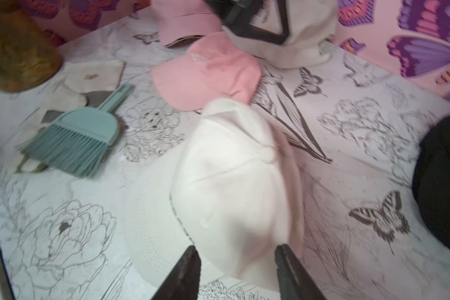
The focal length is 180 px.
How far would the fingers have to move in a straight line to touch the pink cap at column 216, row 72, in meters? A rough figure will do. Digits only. 0.31
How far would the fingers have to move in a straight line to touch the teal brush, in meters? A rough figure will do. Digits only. 0.34
